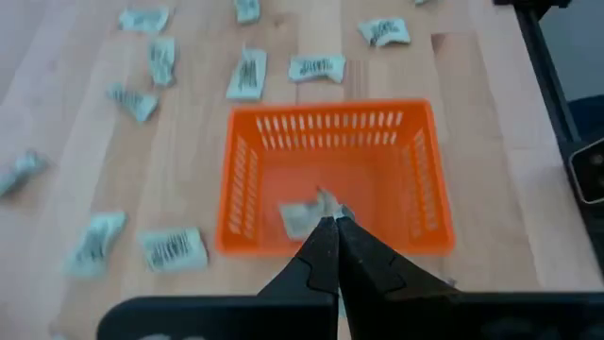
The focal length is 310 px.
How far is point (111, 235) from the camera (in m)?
0.264
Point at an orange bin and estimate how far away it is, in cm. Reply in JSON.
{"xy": [355, 149], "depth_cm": 27.6}
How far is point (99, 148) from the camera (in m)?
0.304
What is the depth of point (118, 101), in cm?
32.4
